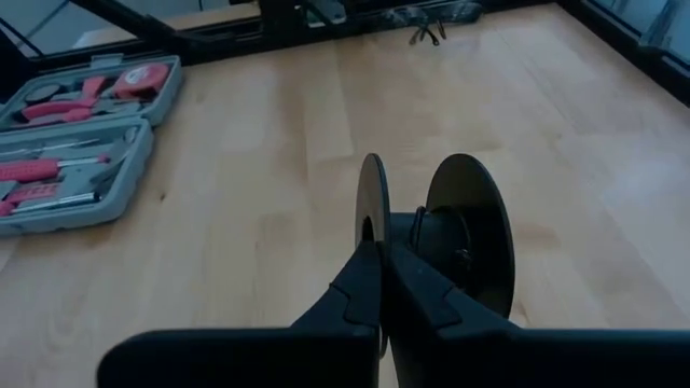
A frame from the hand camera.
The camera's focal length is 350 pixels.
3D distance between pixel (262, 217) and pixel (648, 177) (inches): 11.9
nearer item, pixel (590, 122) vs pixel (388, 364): pixel (388, 364)
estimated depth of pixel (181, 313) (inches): 9.5
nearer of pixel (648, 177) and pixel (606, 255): pixel (606, 255)
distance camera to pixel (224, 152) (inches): 13.6
